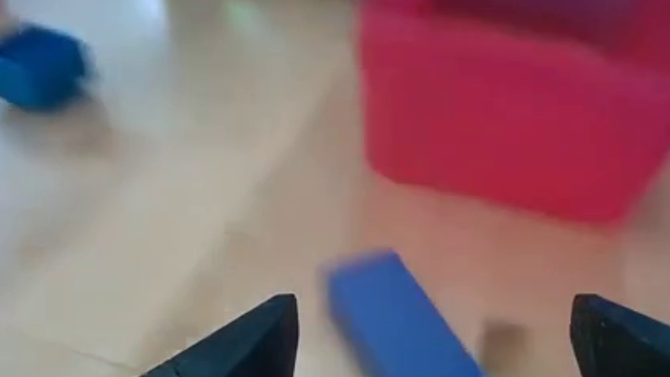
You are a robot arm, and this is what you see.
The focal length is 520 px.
Q: How much distance lies between the surface at column 629, row 279 and the surface at column 383, row 93, point to point?
1. 11.5 cm
2. 6.6 cm
A: 1
Q: For my depth test, please say which of the surface at column 167, row 21 and the surface at column 629, row 279 is the farther object.
1. the surface at column 629, row 279
2. the surface at column 167, row 21
A: 2
Q: does the camera sit more than 30 cm from the surface at column 383, row 93
1. No
2. Yes
A: 1
Q: Distance between the surface at column 34, row 273 and the surface at column 563, row 267 please
1. 34.3 cm
2. 118.2 cm
3. 63.6 cm
4. 18.4 cm
A: 4
Q: From the camera's point of view, is the surface at column 148, row 37 more than 54 cm away?
1. No
2. Yes
A: 1
Q: What depth would a depth sensor at the camera report for the surface at column 31, row 291?
1. 17.0 cm
2. 10.3 cm
3. 28.1 cm
4. 6.2 cm
A: 1
